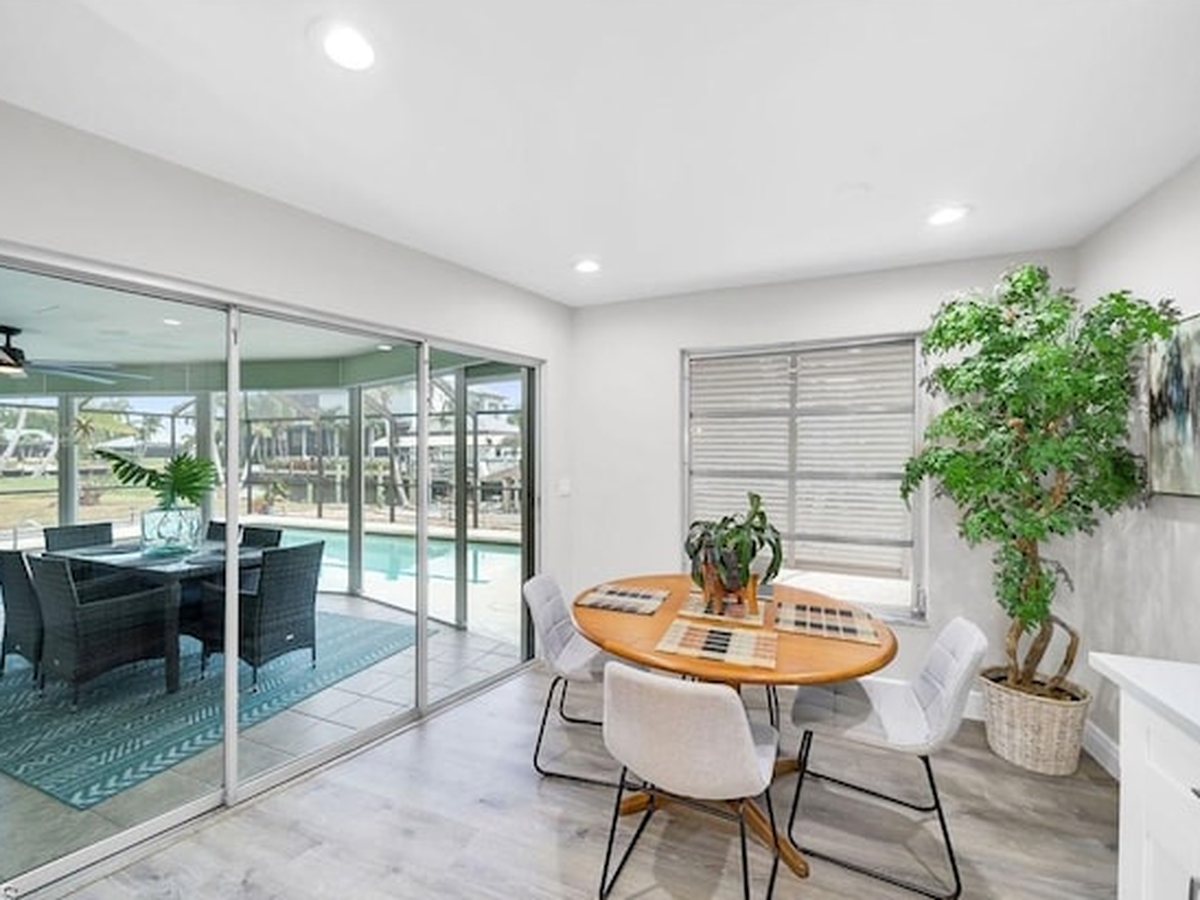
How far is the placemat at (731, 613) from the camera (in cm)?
253.9
